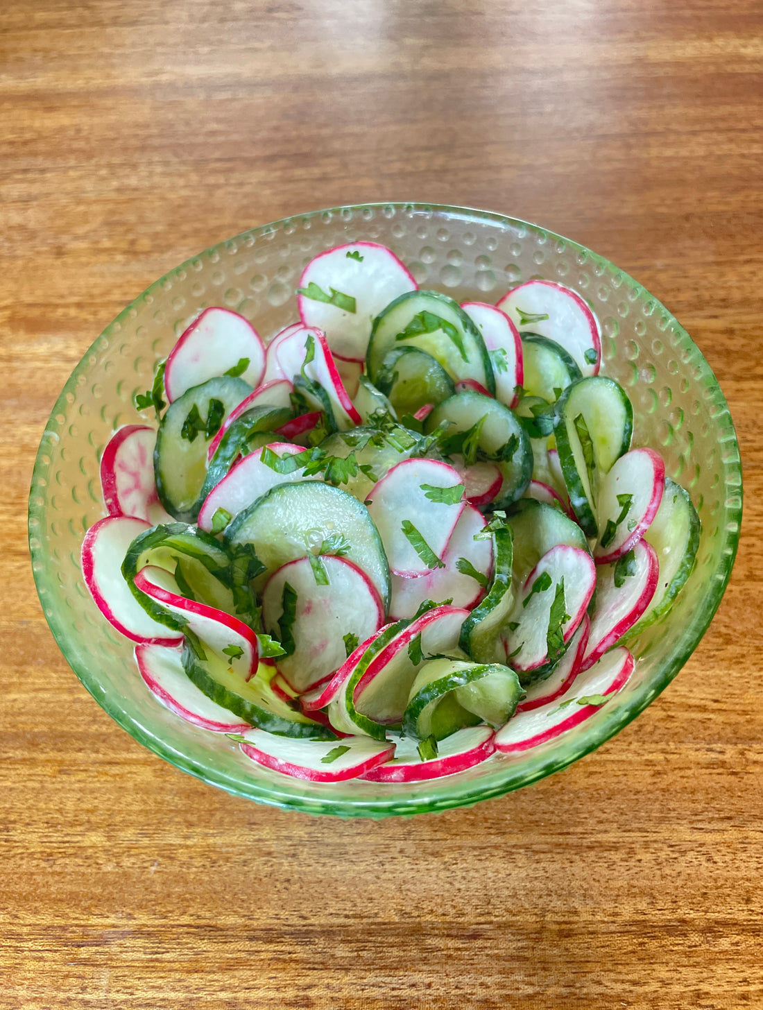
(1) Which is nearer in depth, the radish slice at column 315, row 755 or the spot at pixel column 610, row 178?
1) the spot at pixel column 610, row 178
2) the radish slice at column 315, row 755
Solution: 2
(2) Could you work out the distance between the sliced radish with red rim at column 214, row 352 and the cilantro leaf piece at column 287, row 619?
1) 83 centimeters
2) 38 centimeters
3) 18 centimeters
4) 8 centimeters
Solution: 4
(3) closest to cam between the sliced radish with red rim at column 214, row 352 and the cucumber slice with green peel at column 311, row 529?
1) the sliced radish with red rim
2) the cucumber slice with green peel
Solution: 2
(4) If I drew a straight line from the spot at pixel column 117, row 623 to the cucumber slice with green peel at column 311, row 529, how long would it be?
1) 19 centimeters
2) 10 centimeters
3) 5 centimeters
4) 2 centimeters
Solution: 3
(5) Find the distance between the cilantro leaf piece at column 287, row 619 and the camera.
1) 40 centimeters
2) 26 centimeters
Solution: 2
